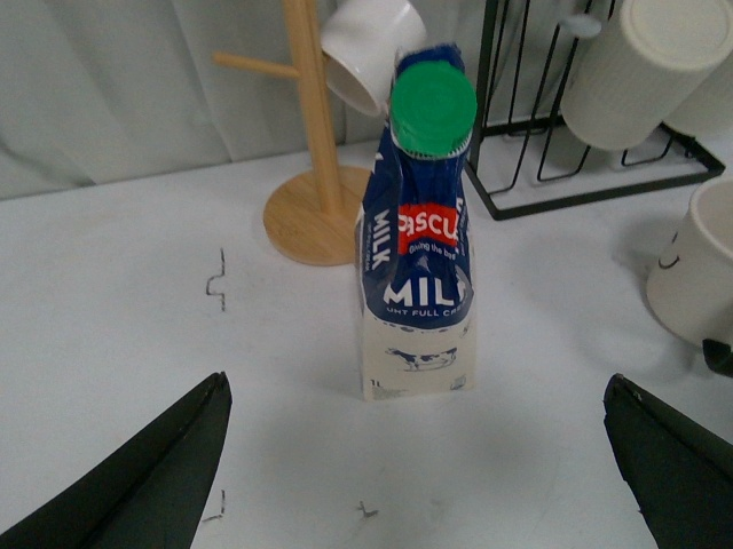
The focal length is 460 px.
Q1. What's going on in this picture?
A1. A gripper's two dark fingers are pointed toward a blue and white milk carton on a white table, with a wooden mug stand, a black wire rack and several pale cups around it.

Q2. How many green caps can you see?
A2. There is one green cap.

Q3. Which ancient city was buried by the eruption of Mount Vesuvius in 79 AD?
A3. Pompeii

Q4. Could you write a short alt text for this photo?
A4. A carton standing on a white table between two dark gripper fingers, with cups and racks behind it.

Q5. Which is further off, the cup at pixel (696,269) or the spot at (590,201)? Reply in plain English.
A5. It's the spot at (590,201).

